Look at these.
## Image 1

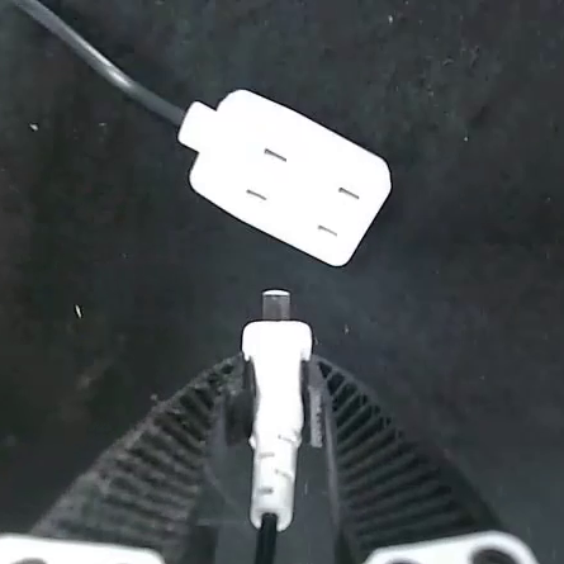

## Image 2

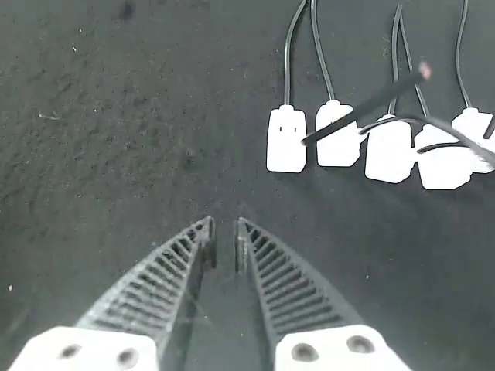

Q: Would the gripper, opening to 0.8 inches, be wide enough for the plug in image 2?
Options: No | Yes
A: No
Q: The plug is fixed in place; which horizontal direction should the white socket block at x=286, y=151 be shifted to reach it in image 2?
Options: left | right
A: right
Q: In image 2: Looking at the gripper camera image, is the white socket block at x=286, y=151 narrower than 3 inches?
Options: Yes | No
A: Yes
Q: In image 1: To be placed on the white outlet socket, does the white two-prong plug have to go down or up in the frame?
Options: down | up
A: up
